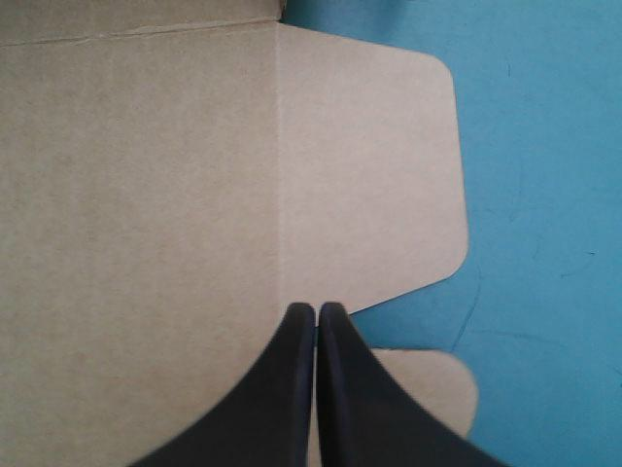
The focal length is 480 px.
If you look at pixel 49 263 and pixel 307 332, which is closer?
pixel 307 332

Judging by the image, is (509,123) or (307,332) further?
(509,123)

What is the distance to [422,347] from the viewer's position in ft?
0.795

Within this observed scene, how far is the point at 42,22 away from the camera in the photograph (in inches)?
11.34

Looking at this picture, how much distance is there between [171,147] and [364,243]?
12.0 cm

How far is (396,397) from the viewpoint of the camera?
0.078m

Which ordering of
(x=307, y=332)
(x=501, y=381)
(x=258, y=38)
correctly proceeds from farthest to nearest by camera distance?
(x=258, y=38), (x=501, y=381), (x=307, y=332)

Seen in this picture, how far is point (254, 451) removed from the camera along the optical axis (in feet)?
0.201

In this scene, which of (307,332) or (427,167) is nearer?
(307,332)

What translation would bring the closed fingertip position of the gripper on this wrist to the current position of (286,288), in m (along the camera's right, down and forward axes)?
(-0.014, 0.008, 0.128)

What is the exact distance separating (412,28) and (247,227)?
0.482 ft

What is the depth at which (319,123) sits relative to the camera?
0.268m

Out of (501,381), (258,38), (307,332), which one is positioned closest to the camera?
(307,332)

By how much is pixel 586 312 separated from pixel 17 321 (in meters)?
0.292

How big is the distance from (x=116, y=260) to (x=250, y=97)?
115 millimetres

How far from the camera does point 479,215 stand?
0.831 ft

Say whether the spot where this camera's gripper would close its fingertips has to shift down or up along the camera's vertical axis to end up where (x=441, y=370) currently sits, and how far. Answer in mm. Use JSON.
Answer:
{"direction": "down", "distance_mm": 47}

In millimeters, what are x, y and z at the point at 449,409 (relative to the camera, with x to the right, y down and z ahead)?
(68, 96, 235)

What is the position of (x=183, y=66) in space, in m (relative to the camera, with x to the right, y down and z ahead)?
(-0.073, -0.083, 0.278)

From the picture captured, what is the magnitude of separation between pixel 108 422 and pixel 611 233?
27.3cm

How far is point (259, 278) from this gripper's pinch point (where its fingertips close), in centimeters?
13.3

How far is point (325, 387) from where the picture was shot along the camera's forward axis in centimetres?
9.1

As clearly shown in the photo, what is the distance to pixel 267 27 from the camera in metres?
0.280

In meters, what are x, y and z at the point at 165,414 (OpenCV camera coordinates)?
(-0.072, 0.102, 0.242)

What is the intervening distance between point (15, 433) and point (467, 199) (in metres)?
0.261

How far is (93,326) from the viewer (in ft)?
0.826

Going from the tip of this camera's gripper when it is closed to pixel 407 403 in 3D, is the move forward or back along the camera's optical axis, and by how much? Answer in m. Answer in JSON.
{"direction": "back", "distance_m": 0.045}
